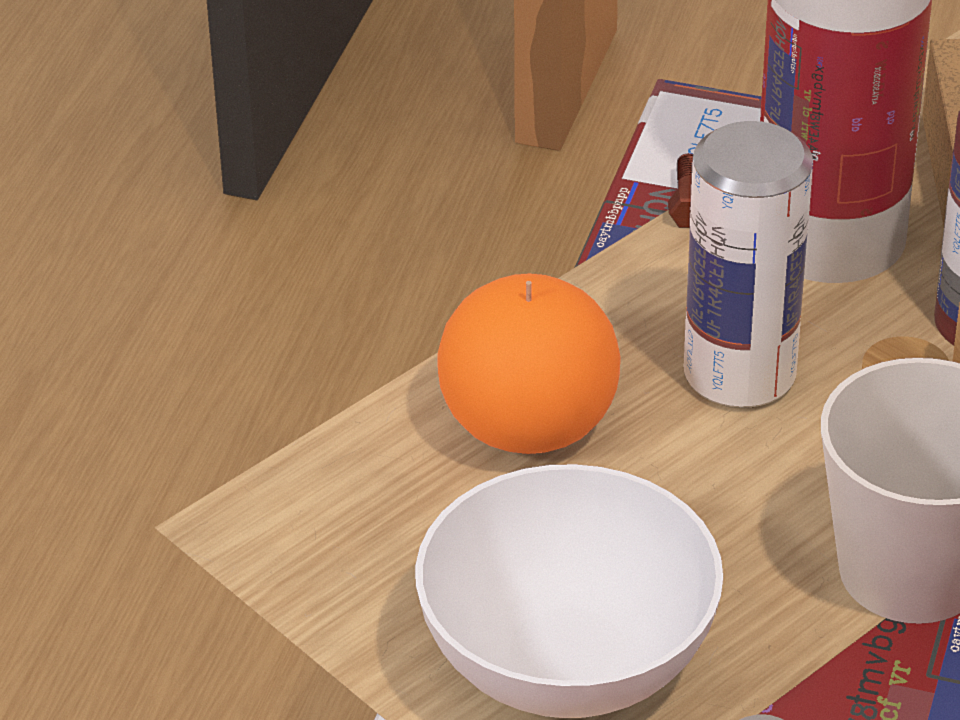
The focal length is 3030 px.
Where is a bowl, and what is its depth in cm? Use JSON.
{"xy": [569, 588], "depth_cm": 132.4}
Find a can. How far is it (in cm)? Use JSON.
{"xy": [746, 263], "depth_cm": 135.3}
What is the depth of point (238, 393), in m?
2.734
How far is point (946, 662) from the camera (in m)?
1.297
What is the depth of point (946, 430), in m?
1.327
